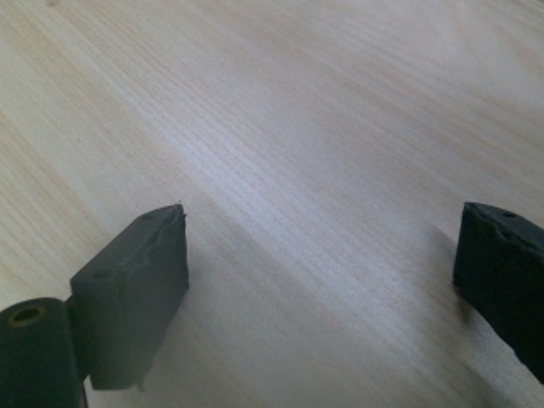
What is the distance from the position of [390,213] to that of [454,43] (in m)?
0.08

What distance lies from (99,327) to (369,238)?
0.07 metres

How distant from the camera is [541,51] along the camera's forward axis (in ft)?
0.43

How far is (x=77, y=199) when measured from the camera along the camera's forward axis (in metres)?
0.12

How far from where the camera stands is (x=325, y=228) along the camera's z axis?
11.1 centimetres

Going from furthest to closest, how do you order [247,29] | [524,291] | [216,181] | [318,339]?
[247,29], [216,181], [318,339], [524,291]

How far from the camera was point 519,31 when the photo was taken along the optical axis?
0.14 meters

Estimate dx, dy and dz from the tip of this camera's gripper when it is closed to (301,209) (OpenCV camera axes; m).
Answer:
(-0.005, -0.007, 0.002)

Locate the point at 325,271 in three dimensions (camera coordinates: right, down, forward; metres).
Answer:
(0.015, 0.019, 0.105)

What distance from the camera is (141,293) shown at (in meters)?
0.07

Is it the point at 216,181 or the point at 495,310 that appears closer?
the point at 495,310

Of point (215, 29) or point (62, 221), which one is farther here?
point (215, 29)

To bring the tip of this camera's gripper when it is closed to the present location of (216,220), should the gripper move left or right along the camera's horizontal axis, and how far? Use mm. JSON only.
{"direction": "left", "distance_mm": 31}

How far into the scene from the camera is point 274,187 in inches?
4.60

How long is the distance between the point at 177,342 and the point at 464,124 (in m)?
0.11

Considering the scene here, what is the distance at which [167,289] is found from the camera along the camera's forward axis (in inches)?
3.22

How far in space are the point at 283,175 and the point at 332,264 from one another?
0.03 metres

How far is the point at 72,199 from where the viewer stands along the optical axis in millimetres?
119

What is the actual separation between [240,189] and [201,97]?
0.130ft

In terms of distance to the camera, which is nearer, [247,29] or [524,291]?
[524,291]

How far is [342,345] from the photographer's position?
9.7 cm

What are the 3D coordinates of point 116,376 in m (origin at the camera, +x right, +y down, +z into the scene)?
(-0.028, 0.031, 0.067)

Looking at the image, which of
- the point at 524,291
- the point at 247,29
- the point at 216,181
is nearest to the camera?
the point at 524,291

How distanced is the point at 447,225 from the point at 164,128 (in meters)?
0.10

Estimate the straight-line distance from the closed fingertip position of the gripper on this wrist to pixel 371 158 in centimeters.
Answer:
3.0

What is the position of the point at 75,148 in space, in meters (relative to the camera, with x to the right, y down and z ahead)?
(-0.066, -0.019, 0.127)

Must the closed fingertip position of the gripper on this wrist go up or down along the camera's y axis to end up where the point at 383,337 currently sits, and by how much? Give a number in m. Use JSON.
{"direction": "down", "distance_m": 0.027}
